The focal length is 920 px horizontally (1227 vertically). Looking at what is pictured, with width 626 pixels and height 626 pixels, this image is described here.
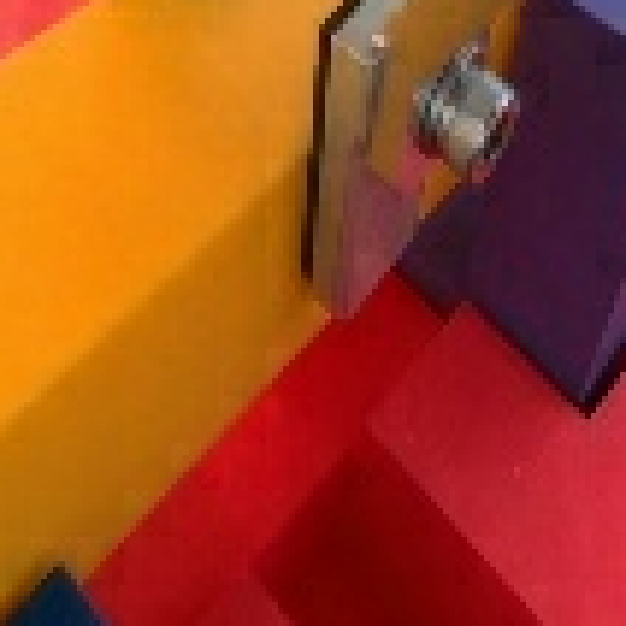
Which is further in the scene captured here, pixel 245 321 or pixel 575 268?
pixel 575 268

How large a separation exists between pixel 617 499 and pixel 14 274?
0.430ft

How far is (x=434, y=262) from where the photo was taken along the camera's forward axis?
208 mm

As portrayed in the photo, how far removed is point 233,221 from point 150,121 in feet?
0.05

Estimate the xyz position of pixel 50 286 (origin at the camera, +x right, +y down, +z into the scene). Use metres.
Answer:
(-0.030, -0.002, 0.101)

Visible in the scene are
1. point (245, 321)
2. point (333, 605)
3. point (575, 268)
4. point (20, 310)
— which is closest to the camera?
point (20, 310)

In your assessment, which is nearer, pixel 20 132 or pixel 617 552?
pixel 20 132

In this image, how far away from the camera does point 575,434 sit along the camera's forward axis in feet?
0.64

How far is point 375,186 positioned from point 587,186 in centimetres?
6.3

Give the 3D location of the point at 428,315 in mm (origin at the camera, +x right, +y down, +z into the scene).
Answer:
(26, 1, 214)

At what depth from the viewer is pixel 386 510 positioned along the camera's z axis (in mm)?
196

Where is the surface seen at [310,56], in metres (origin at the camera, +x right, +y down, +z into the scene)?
(-0.001, -0.027, 0.131)

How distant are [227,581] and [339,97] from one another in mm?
92

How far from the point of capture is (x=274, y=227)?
12.2cm

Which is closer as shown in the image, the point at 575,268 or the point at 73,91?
the point at 73,91

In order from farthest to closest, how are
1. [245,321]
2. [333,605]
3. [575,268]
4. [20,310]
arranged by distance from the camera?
[333,605], [575,268], [245,321], [20,310]

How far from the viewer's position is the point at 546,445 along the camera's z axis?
0.628 feet

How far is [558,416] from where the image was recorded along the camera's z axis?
19.5 centimetres

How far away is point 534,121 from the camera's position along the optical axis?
0.559ft

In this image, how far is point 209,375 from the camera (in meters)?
0.12

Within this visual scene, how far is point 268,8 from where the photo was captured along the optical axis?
0.442 feet

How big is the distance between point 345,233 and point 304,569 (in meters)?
0.10
